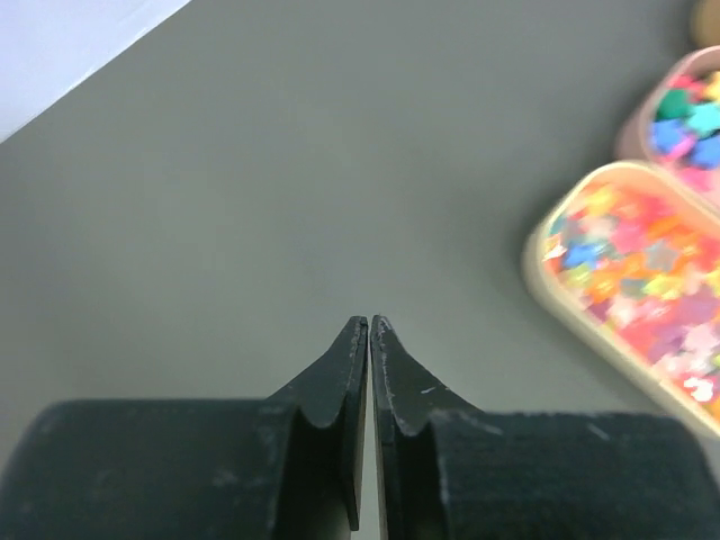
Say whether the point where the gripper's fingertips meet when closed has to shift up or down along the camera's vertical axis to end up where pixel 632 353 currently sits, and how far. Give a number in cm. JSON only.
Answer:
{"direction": "down", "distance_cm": 2.9}

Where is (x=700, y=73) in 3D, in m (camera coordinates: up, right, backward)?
(0.132, 0.223, -0.290)

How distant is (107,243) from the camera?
1.051 feet

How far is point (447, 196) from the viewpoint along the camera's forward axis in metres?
0.314

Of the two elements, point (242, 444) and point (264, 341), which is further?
point (264, 341)

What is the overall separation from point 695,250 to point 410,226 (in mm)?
183

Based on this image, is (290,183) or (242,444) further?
(290,183)

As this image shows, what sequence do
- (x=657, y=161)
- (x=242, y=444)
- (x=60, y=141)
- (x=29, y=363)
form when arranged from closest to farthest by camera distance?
(x=242, y=444) → (x=657, y=161) → (x=29, y=363) → (x=60, y=141)

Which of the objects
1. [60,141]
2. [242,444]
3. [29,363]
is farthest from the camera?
[60,141]

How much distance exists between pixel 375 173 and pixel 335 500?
275mm

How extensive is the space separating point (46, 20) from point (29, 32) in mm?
13

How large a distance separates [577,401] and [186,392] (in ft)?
0.873

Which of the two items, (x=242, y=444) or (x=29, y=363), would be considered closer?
(x=242, y=444)

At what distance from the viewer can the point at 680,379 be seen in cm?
27.0

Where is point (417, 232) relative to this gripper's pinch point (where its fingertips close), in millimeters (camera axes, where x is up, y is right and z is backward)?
(46, 36, -162)

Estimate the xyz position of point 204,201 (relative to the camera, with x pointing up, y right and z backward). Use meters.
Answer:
(0.050, -0.118, -0.321)

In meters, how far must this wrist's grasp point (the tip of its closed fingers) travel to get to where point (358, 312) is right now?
0.157

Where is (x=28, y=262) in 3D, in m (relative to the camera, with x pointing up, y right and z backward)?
(0.006, -0.249, -0.321)

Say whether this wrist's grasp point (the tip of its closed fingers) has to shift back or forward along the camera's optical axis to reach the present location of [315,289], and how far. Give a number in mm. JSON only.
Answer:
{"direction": "forward", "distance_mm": 159}

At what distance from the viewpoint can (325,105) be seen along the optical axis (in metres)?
0.327

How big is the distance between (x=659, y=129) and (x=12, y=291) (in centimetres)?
46.2

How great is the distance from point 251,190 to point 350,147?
0.259 ft

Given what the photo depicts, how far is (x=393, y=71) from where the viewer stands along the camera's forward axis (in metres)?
0.329

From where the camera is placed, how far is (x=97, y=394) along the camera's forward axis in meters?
0.305

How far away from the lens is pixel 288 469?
0.042 m

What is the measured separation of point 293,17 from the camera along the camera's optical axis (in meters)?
0.338

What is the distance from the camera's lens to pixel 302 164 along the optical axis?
32.2 cm
